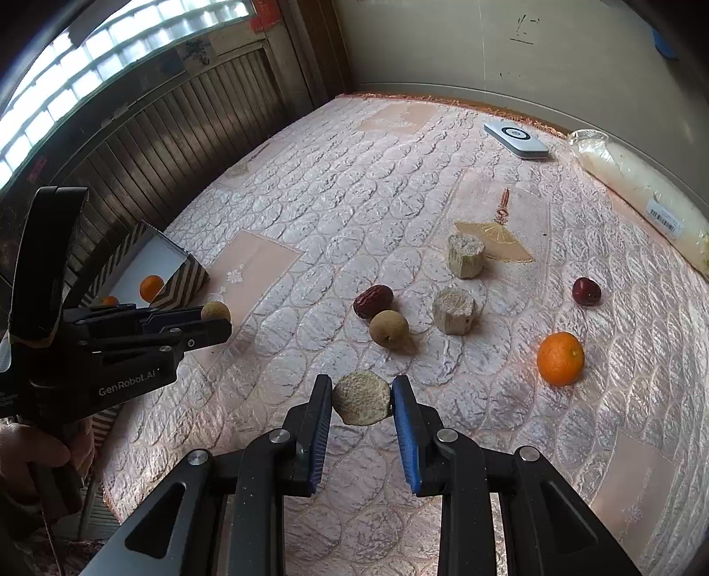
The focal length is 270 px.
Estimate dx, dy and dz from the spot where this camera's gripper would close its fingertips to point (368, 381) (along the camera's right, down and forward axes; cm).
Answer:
(0.4, -0.7, -1.3)

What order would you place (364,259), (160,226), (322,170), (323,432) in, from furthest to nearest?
(160,226), (322,170), (364,259), (323,432)

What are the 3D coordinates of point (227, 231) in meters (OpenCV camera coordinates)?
(-0.153, -0.098, 0.287)

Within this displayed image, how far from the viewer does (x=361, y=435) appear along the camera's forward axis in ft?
0.508

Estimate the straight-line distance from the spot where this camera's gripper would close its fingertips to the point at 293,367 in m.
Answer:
0.072

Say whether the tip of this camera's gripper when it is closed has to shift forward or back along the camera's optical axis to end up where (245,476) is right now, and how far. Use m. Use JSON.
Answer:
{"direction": "back", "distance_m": 0.071}

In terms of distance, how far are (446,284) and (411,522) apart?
164 mm

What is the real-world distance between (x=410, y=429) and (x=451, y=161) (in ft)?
0.997

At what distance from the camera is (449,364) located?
0.166 meters

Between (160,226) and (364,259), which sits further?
(160,226)

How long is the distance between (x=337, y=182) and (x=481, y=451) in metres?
0.295

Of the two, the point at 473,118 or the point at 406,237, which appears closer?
the point at 406,237

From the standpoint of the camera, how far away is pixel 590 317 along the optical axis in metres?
0.155

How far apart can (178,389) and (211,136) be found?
51.4 centimetres

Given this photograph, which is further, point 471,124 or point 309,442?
point 471,124

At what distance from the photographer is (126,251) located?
0.310 metres

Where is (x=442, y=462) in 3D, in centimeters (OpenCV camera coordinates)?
(2.5, 4.4, 7.0)

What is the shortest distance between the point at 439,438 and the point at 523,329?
13.0 centimetres

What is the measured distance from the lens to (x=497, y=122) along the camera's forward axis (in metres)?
0.288

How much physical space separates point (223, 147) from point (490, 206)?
54.3 centimetres

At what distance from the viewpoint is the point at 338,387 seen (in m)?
0.117

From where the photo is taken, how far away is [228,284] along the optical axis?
24.0 cm

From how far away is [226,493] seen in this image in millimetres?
63

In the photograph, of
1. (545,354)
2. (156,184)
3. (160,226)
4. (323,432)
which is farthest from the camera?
(160,226)

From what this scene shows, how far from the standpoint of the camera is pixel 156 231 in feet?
0.947

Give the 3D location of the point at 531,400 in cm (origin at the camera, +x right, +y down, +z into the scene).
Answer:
(11.2, 5.5, 14.2)

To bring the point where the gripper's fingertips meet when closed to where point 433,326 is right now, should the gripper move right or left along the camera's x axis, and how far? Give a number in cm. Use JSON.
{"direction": "right", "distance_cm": 5.2}
